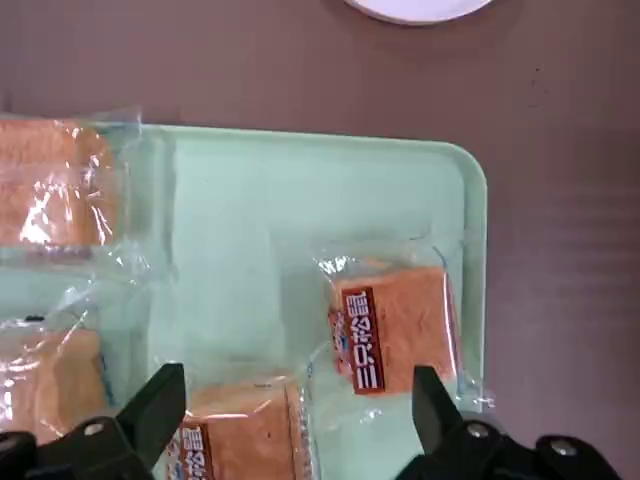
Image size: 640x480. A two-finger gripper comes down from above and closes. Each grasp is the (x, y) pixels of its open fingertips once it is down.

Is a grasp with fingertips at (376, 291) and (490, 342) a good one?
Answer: No

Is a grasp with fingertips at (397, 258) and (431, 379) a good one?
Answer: Yes

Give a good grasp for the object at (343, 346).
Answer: [[364, 259], [406, 384]]

